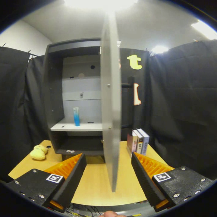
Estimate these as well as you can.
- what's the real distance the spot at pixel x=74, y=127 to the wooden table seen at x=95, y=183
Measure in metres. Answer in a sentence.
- The distance of the spot at pixel x=74, y=127 from the wooden table seen at x=95, y=183 is about 0.418 m.
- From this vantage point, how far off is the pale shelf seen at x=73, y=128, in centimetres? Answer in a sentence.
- Measured from the camera, the pale shelf seen at x=73, y=128 is 55.2 cm away.
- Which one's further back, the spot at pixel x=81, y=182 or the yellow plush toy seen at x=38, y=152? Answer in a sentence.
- Of the spot at pixel x=81, y=182 and the yellow plush toy seen at x=38, y=152, the more distant from the viewpoint is the yellow plush toy seen at x=38, y=152.
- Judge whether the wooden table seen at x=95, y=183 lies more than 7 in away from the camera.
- Yes.
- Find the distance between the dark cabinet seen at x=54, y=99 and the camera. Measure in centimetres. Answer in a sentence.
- From the viewpoint of this photo, the dark cabinet seen at x=54, y=99 is 62.4 cm away.
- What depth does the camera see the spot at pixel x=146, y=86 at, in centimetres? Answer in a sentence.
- Along the camera's viewing axis, the spot at pixel x=146, y=86 is 110.7 cm out.
